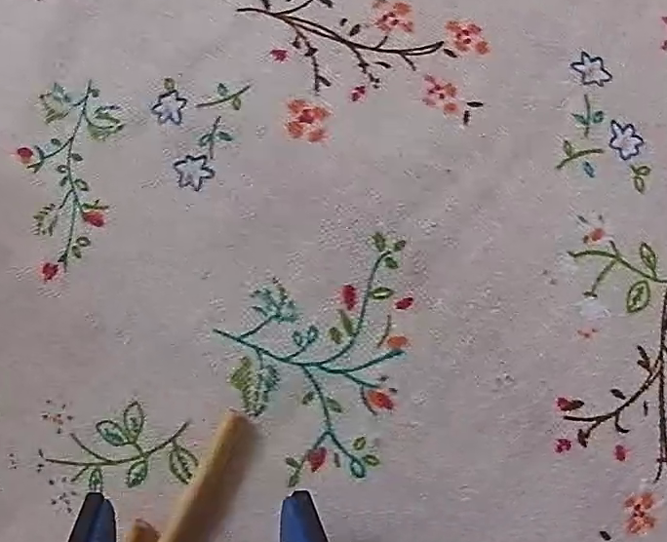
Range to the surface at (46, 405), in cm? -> around 13.9 cm
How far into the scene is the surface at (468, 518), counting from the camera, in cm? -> around 12.6 cm
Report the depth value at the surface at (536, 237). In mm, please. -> around 132 mm
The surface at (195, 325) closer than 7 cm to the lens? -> no
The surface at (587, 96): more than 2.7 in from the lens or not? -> yes
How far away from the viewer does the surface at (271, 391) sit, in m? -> around 0.134 m
